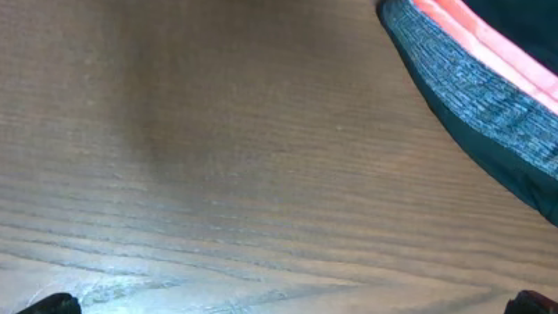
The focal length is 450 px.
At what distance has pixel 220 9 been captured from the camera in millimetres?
269

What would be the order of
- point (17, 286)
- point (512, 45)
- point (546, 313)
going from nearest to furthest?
1. point (546, 313)
2. point (17, 286)
3. point (512, 45)

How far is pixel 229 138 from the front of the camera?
0.883ft

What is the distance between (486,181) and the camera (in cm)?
30.7

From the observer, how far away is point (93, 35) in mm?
254

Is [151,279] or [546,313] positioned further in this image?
[151,279]

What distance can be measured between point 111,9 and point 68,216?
0.117 metres

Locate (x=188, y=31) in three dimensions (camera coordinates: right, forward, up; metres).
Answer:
(-0.053, 0.265, 0.073)

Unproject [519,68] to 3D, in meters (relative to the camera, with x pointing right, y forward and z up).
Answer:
(0.154, 0.281, 0.056)

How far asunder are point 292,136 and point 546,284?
21.5 centimetres

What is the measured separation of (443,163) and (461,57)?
0.230ft

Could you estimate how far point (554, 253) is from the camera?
1.043 ft

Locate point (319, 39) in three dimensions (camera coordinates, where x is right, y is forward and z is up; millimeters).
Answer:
(26, 283, 74)

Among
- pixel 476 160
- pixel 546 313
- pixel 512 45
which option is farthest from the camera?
pixel 476 160

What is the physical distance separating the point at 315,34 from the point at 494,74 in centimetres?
11.7

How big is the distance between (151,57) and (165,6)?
31mm

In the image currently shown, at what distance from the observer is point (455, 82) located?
11.28 inches

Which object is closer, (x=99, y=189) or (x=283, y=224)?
(x=99, y=189)

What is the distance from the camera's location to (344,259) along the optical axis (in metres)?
0.283

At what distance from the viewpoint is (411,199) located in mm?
294

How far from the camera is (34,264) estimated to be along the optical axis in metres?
0.245

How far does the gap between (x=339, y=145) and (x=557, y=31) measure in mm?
186

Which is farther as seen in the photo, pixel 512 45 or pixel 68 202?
pixel 512 45
